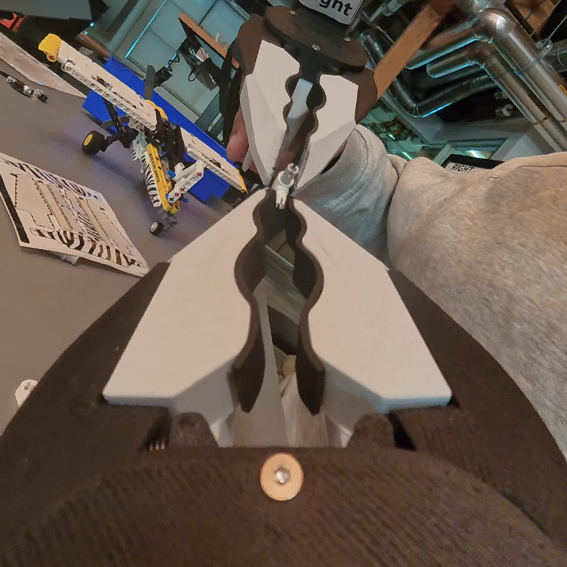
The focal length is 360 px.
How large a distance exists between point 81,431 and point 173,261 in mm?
45

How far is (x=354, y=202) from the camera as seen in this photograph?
36.3 centimetres

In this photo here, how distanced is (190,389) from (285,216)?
76 mm

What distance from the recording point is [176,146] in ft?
1.34

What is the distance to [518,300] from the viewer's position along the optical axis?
23.4cm

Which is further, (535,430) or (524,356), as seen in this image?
(524,356)

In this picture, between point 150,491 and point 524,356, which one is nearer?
point 150,491

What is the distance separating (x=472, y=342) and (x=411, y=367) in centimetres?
1.6

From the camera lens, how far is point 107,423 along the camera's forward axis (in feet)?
0.21

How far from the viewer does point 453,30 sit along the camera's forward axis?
2.42 m

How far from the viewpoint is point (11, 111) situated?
1.240 feet

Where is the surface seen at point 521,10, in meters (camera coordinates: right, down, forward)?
(1.988, -2.284, 2.668)

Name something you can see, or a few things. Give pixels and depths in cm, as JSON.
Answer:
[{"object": "sticker sheet", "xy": [63, 216], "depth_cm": 26.8}, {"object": "partly built model", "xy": [146, 137], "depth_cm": 43.3}]

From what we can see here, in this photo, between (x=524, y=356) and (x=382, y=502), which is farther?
(x=524, y=356)

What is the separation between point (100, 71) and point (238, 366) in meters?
0.43

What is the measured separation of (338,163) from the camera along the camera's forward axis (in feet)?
1.03

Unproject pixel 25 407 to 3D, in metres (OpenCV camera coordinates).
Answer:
(-0.045, 0.021, 0.067)

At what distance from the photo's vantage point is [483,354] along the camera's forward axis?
0.245 ft
